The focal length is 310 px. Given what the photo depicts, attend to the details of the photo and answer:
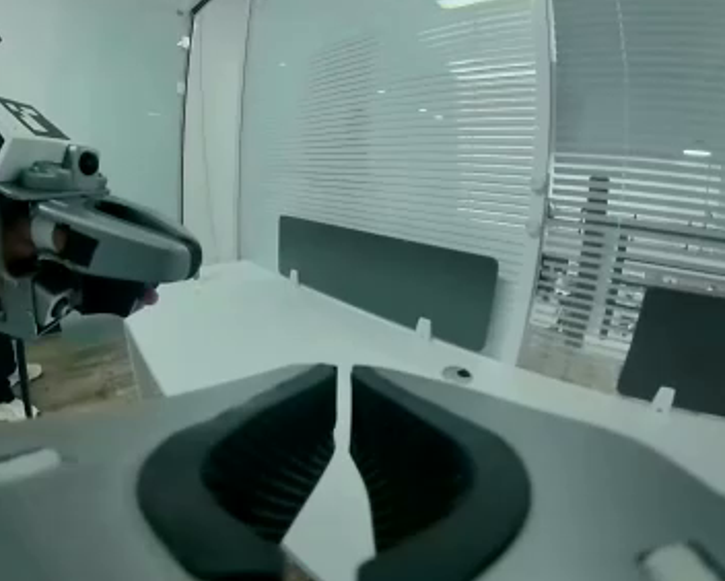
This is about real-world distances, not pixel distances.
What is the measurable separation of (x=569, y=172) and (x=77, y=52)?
9.121 ft

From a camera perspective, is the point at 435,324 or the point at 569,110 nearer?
the point at 569,110

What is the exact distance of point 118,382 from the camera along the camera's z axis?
1468mm

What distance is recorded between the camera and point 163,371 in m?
0.593

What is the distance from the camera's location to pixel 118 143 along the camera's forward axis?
1.659m

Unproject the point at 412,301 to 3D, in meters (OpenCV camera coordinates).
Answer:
(0.133, 0.032, 0.831)

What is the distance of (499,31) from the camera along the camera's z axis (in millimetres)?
533

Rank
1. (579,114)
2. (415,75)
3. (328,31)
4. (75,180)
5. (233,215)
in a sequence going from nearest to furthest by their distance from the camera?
(75,180) < (579,114) < (415,75) < (328,31) < (233,215)

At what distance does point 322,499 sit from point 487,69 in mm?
888

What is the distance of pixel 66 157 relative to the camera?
5.78 inches

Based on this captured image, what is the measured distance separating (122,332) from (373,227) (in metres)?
2.060

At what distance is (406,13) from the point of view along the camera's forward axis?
64.4 centimetres

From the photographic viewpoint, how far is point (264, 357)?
696 mm

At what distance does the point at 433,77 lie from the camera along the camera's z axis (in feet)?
2.182

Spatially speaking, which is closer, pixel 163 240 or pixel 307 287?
pixel 163 240

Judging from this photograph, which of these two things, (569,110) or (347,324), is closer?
(569,110)

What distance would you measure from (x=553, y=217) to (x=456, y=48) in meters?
0.475

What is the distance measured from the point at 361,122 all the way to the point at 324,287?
0.542m

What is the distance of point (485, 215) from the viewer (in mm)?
690

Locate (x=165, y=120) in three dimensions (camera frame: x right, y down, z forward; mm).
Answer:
(-1502, -1215, 1841)

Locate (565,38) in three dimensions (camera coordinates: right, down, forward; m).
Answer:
(0.455, -0.507, 0.459)

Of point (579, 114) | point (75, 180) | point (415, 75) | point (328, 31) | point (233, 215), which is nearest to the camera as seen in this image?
point (75, 180)

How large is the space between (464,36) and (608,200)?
516 millimetres
